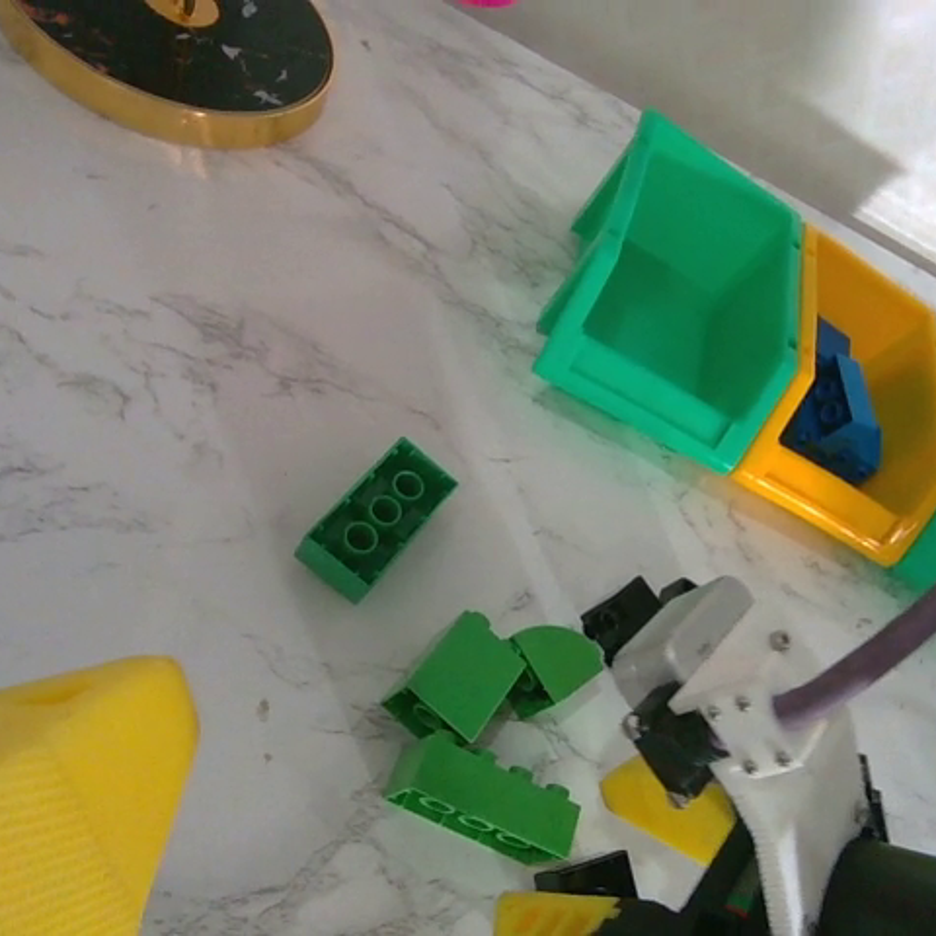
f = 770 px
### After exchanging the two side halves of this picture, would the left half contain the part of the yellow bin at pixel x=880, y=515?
yes

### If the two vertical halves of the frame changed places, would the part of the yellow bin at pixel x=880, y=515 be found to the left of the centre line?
yes

